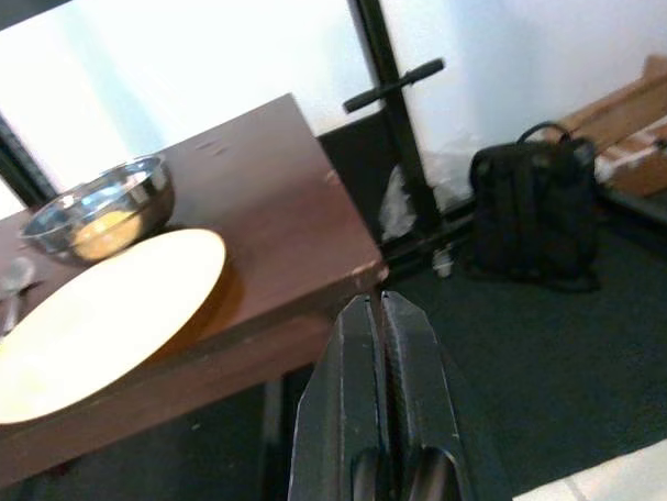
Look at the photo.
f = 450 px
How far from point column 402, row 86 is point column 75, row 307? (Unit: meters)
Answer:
Around 0.841 m.
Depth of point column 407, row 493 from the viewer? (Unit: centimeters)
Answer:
Around 6.5 cm.
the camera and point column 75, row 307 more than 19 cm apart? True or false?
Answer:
True.
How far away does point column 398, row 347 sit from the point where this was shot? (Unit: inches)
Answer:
Around 3.2 in.
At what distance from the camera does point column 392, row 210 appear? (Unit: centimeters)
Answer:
Around 122.8 cm.
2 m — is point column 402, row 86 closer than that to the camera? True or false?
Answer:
True.
